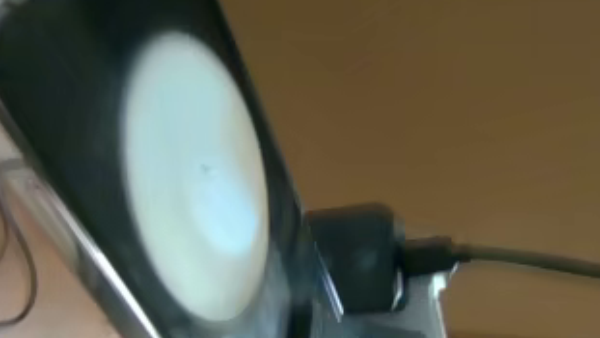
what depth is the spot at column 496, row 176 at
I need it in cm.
82.9 cm
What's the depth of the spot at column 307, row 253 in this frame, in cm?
17.1 cm
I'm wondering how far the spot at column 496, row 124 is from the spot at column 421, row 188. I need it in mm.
137 mm
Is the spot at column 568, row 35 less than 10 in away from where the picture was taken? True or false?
False
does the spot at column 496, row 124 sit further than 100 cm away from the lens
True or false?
False
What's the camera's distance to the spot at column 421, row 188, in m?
0.868 m
